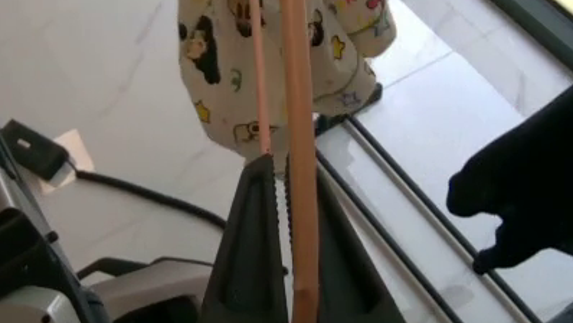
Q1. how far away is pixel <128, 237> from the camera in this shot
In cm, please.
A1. Approx. 101.7 centimeters.

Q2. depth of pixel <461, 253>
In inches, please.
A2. Approx. 37.6 inches.

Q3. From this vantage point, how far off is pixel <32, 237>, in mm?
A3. Approx. 371 millimeters.

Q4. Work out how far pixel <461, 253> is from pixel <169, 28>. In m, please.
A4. Approx. 0.894 meters.

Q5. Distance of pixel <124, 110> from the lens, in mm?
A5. Approx. 1133 millimeters.

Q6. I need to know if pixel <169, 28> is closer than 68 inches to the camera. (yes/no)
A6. Yes.

